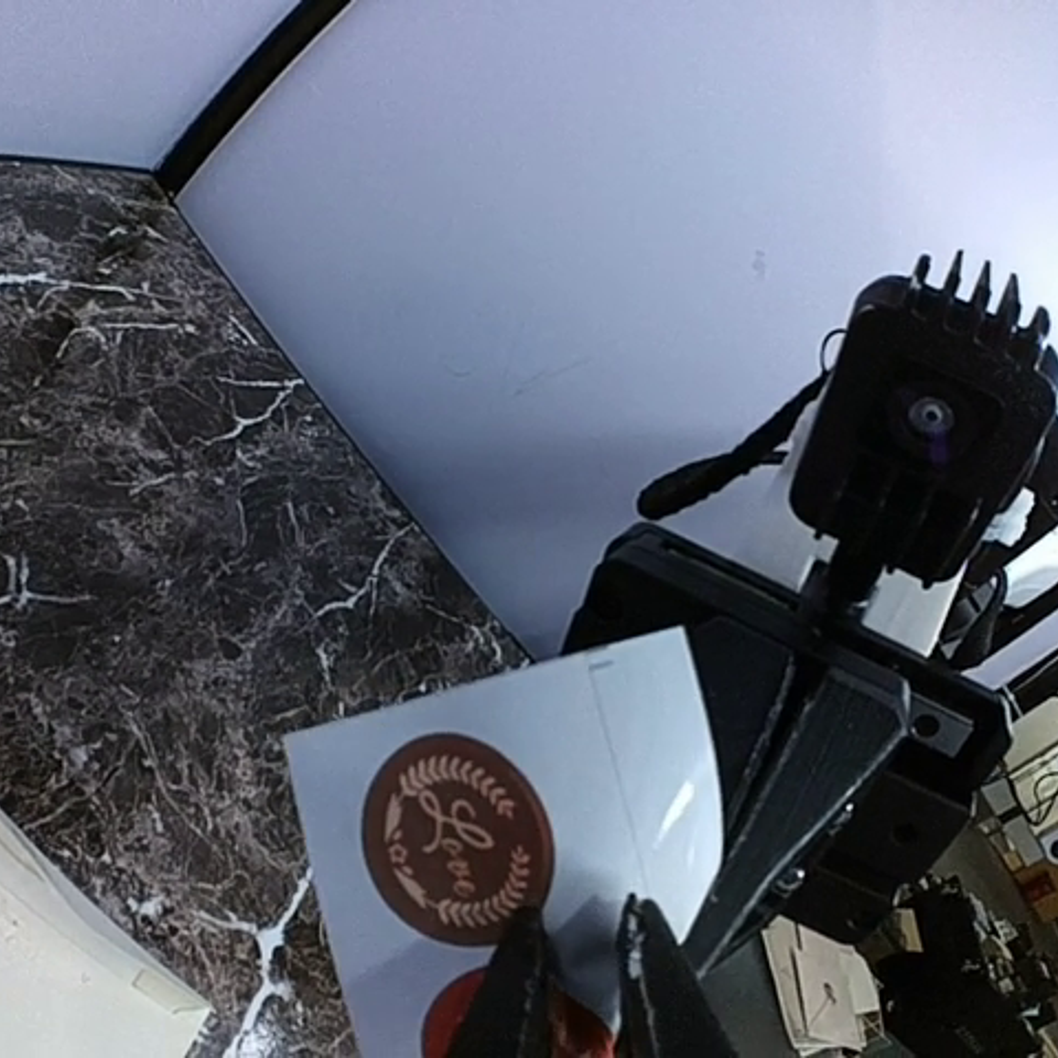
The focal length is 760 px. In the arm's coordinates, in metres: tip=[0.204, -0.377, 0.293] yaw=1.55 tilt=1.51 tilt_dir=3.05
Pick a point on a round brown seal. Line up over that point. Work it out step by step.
Round brown seal: at (459, 843)
Going straight down, the gripper lands at: (588, 932)
Gap right in the image: about -0.019 m
Gap up in the image: about 0.008 m
Image right, in the arm's axes = (cos(yaw), sin(yaw)) = (cos(1.55), sin(1.55)) = (0.021, 1.000)
Image up, in the arm's axes = (-sin(yaw), cos(yaw)) = (-1.000, 0.021)
Move = gap right * image right + gap up * image up = -0.019 * (0.021, 1.000) + 0.008 * (-1.000, 0.021) = (-0.008, -0.019) m
New position = tip + move = (0.204, -0.377) + (-0.008, -0.019) = (0.196, -0.396) m
Distance to move = sqrt((-0.008)^2 + (-0.019)^2) = 0.021 m
Already lined up (within 0.02 m)? 0.021 >= 0.02, so no
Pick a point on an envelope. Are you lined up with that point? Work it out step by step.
Envelope: at (3, 964)
Going straight down, the gripper lands at: (588, 932)
Gap right in the image: about -0.031 m
Gap up in the image: about 0.042 m (as if seen from straight overhead; perspective puts the point's pixel below the landing spot)
Image right, in the arm's axes = (cos(yaw), sin(yaw)) = (cos(1.55), sin(1.55)) = (0.021, 1.000)
Image up, in the arm's axes = (-sin(yaw), cos(yaw)) = (-1.000, 0.021)
Move = gap right * image right + gap up * image up = -0.031 * (0.021, 1.000) + 0.042 * (-1.000, 0.021) = (-0.043, -0.030) m
New position = tip + move = (0.204, -0.377) + (-0.043, -0.030) = (0.161, -0.407) m
Distance to move = sqrt((-0.043)^2 + (-0.030)^2) = 0.052 m
Lined up (within 0.02 m)? 0.052 >= 0.02, so no
